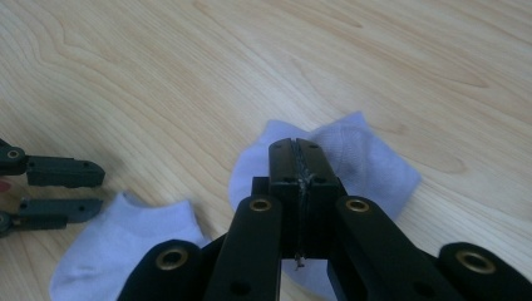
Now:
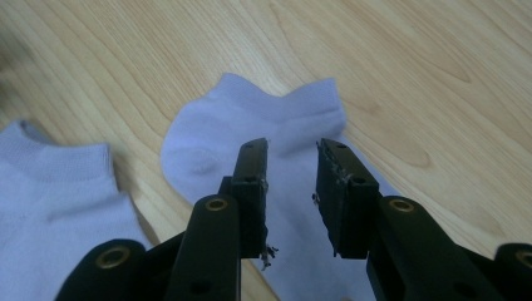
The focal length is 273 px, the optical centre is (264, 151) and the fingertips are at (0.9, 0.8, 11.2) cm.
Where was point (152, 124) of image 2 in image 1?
[217, 177]
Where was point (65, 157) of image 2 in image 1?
[160, 215]
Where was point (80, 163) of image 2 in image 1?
[172, 218]
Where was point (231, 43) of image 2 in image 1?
[266, 98]
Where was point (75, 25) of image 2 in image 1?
[146, 111]
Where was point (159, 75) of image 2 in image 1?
[215, 137]
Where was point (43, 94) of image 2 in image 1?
[133, 169]
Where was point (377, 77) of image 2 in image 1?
[397, 100]
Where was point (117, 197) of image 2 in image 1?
[202, 240]
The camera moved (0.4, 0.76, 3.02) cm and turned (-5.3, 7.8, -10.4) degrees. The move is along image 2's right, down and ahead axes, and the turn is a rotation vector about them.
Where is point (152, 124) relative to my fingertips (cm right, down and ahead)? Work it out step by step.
Match in image 1: (217, 177)
Lens distortion: small
Without the rotation = (217, 177) rotated by (5.3, -7.8, 10.4) degrees = (176, 140)
Shift in x = 176 - 152 = 24 px
Pixels from centre = 176 - 264 = -88 px
Depth = (focal length · move right - pixels from centre · move ahead) / shift = (273 · 0.4 - (-88) · 3.02) / 24 = (109.2 - (-265.76)) / 24 = 374.96 / 24 = 15.6 cm
Right of the camera = (x - centre x) · depth / focal length = (152 - 264) · 15.6 / 273 = -6.4 cm
Down from the camera = (y - centre y) · depth / focal length = (124 - 151) · 15.6 / 273 = -1.5 cm
Offset = (right, down, depth) - fingertips = (-6.4, -1.5, 15.6) - (0.9, 0.8, 11.2) = (-7.3, -2.3, 4.4) cm
If I closed now, would that point be between the fingertips? no
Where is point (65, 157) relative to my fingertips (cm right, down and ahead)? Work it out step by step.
Match in image 1: (160, 215)
Lens distortion: small
Without the rotation = (160, 215) rotated by (5.3, -7.8, 10.4) degrees = (109, 168)
Shift in x = 109 - 65 = 44 px
Pixels from centre = 109 - 264 = -155 px
Depth = (focal length · move right - pixels from centre · move ahead) / shift = (273 · 0.4 - (-155) · 3.02) / 44 = (109.2 - (-468.1)) / 44 = 577.3 / 44 = 13.1 cm
Right of the camera = (x - centre x) · depth / focal length = (65 - 264) · 13.1 / 273 = -9.5 cm
Down from the camera = (y - centre y) · depth / focal length = (157 - 151) · 13.1 / 273 = 0.3 cm
Offset = (right, down, depth) - fingertips = (-9.5, 0.3, 13.1) - (0.9, 0.8, 11.2) = (-10.4, -0.5, 1.9) cm
If I closed now, would that point be between the fingertips? no
